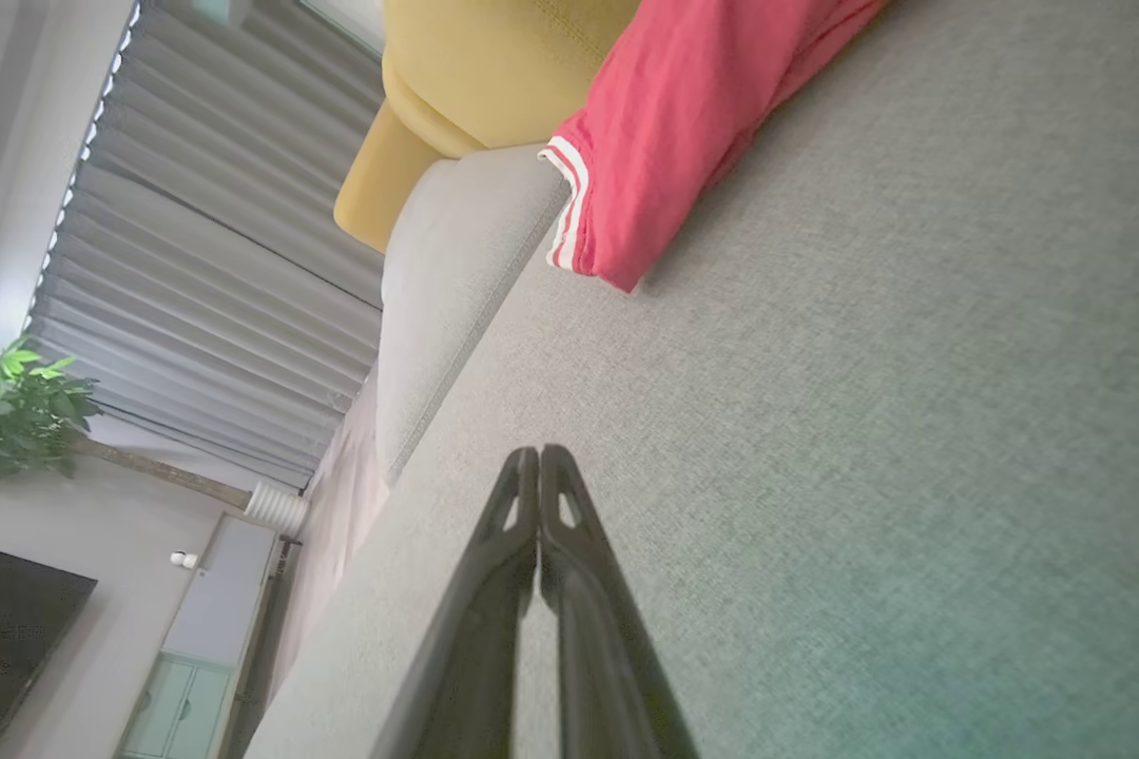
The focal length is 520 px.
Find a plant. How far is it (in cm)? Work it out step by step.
Position in the image: (20, 409)
Opposite edges: (4, 350), (29, 469)
Size in pixels = sqrt((29 - 4)^2 + (469 - 350)^2) = 122 px
True size: about 69.8 cm
Distance = focal length * true size / size in pixels = 520 * 69.8 / 122 = 297.5 cm
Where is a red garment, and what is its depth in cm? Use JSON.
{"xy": [714, 59], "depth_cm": 19.7}
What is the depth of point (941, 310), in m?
0.136
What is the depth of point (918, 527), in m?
0.124
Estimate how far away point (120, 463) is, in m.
3.238
